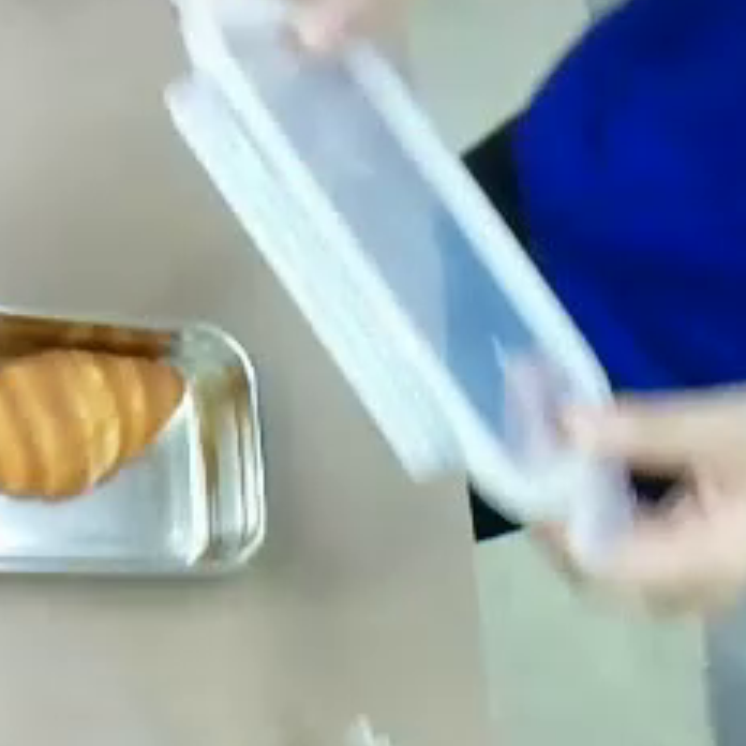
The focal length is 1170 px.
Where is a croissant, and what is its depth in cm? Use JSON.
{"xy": [36, 432], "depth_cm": 54.1}
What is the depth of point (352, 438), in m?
0.683
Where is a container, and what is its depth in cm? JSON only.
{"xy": [181, 512], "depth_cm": 61.3}
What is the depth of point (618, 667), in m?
1.905
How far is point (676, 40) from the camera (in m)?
0.609
